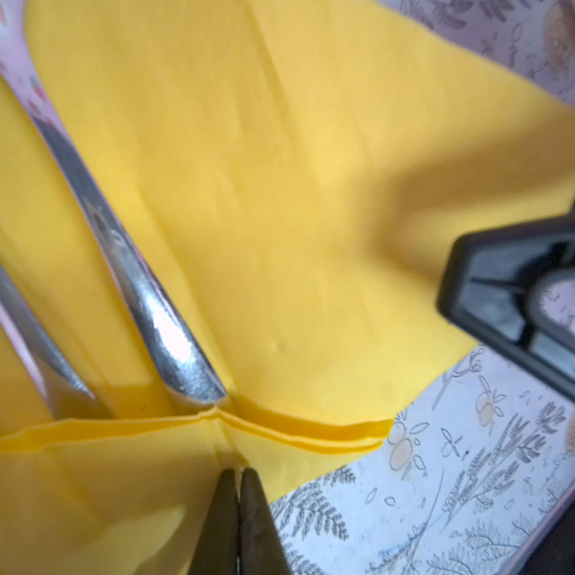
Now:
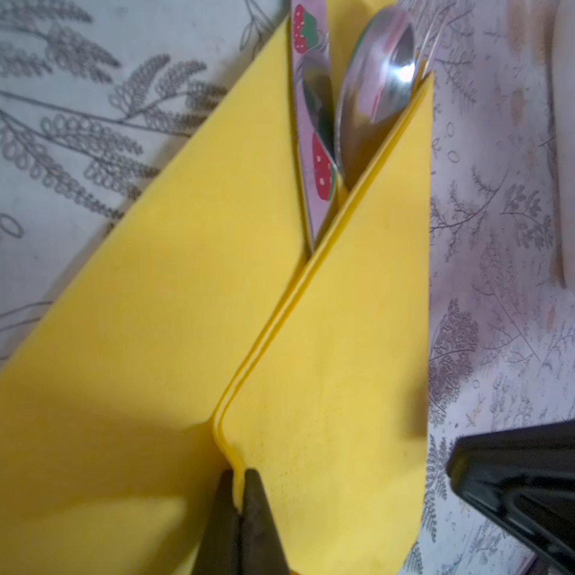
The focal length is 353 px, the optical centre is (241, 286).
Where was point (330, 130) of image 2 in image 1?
out of view
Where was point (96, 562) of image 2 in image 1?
out of view
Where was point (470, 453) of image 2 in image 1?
moved
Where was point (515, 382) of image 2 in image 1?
hidden
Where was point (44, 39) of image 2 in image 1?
out of view
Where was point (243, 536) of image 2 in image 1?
on the gripper
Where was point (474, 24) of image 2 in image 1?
out of view
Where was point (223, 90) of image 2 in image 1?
out of view
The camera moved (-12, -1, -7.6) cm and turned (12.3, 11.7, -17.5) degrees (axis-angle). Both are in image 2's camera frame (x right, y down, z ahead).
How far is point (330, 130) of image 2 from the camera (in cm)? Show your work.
Match in image 1: out of view, so can't triangulate
Depth by eye ≈ 10.2 cm
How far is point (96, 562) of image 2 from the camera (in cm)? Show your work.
Match in image 1: out of view, so can't triangulate
Depth by eye ≈ 7.5 cm
